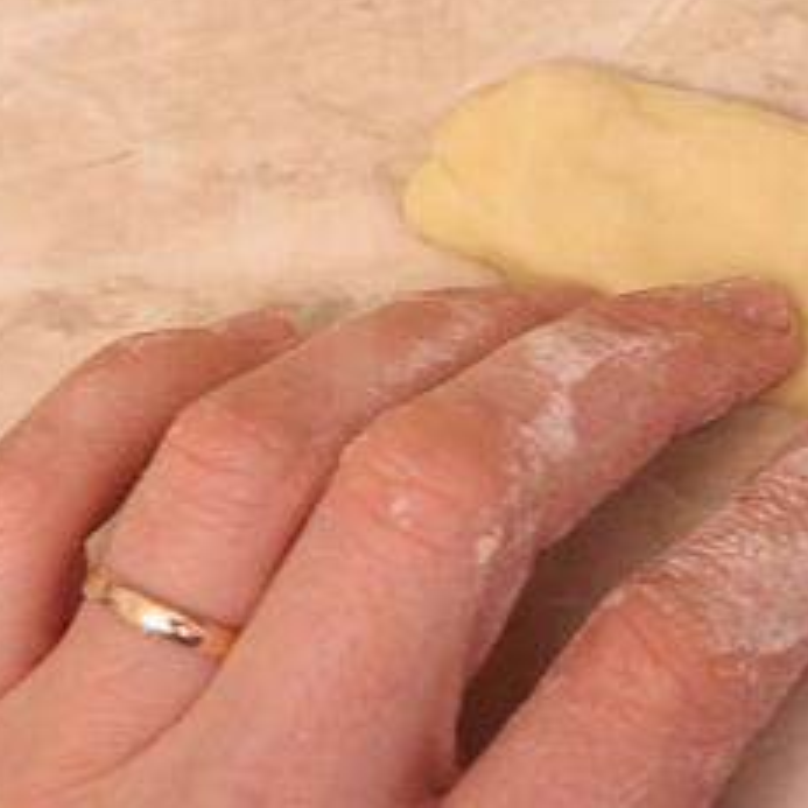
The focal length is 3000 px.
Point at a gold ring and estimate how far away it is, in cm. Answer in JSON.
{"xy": [159, 617], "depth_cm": 35.5}
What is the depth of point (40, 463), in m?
0.371
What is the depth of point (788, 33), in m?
0.415
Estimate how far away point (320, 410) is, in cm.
36.6
